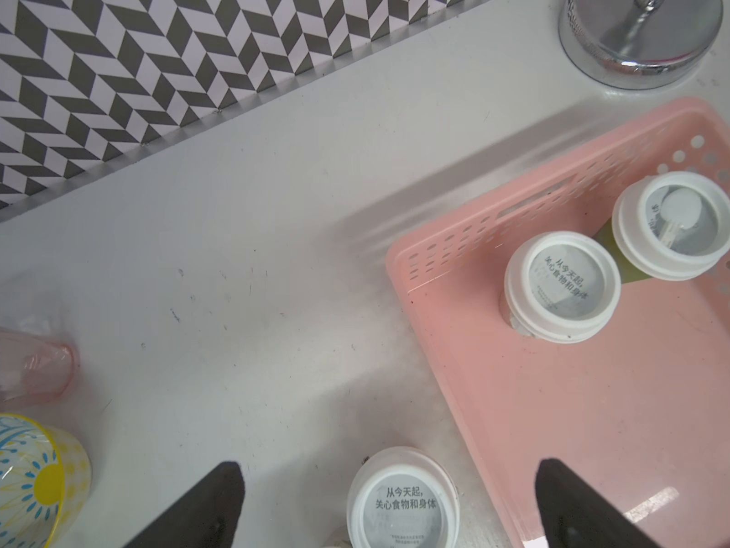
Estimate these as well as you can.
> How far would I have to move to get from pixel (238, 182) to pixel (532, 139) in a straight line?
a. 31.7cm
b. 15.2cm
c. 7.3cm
a
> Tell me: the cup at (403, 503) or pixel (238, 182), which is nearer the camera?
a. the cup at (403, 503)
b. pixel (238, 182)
a
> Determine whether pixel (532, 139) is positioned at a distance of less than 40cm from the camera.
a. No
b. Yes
b
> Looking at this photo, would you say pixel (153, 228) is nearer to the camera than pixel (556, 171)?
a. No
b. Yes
a
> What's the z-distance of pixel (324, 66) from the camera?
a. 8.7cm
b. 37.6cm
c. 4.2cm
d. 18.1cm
b
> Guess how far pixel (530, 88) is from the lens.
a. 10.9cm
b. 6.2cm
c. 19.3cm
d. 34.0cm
d
